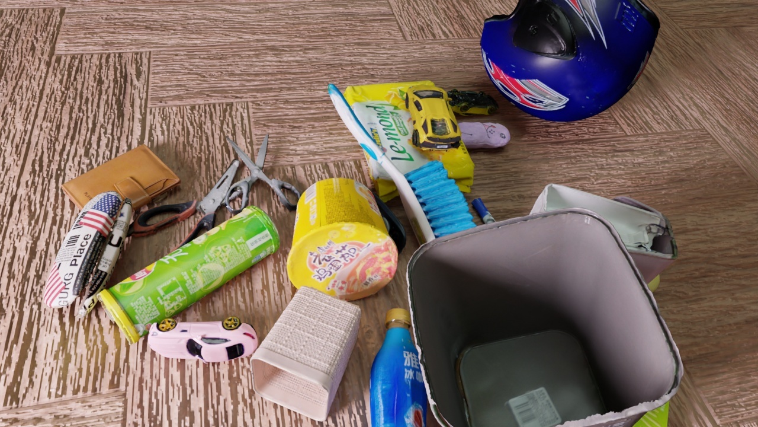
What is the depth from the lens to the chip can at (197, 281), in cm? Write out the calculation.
Edge pixels: (112, 320), (270, 217)
Actual size across the view ≈ 23.4 cm
Size in pixels = √((270 - 112)² + (320 - 217)²) = 189 px
Focal length ≈ 540 px
Depth = focal length · actual size / size in pixels = 540 · 23.4 / 189 = 66.9 cm
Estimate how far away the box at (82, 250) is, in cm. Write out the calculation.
Edge pixels: (108, 191), (55, 308)
Actual size across the view ≈ 15.6 cm
Size in pixels = √((108 - 55)² + (308 - 191)²) = 128 px
Depth = focal length · actual size / size in pixels = 540 · 15.6 / 128 = 65.8 cm
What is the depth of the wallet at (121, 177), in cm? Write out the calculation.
Edge pixels: (77, 208), (165, 163)
Actual size across the view ≈ 14.1 cm
Size in pixels = √((165 - 77)² + (208 - 163)²) = 99 px
Depth = focal length · actual size / size in pixels = 540 · 14.1 / 99 = 76.9 cm
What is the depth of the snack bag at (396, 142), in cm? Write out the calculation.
Edge pixels: (352, 85), (389, 200)
Actual size across the view ≈ 19.4 cm
Size in pixels = √((389 - 352)² + (200 - 85)²) = 121 px
Depth = focal length · actual size / size in pixels = 540 · 19.4 / 121 = 86.6 cm
